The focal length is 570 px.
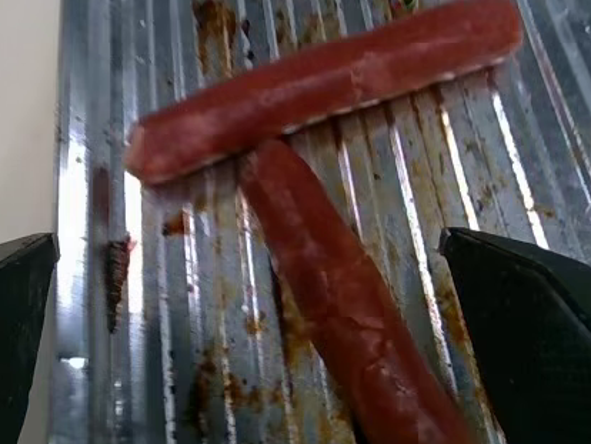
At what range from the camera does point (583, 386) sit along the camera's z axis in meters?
0.069

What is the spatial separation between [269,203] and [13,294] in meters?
0.064

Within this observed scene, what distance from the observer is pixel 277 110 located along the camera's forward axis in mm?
132

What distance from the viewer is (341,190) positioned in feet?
0.449

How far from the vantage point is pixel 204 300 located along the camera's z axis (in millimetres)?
130

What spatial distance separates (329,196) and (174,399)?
58mm

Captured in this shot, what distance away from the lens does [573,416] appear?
0.071 metres

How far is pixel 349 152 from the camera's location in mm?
140

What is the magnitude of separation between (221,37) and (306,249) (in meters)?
0.067

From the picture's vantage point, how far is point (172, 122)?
0.128 meters

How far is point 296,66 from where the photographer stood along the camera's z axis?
0.132 m

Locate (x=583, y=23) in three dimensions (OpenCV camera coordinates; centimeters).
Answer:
(7.1, -4.9, 14.6)

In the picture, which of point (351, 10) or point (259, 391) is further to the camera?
point (351, 10)

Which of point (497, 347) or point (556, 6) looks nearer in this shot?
point (497, 347)

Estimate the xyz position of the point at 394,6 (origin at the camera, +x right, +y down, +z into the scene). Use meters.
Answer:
(0.026, -0.058, 0.153)

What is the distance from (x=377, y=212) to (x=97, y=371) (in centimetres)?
7.3

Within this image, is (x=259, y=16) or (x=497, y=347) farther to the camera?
(x=259, y=16)

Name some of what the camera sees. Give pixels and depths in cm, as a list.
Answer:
- sausage [356, 323]: 11.7 cm
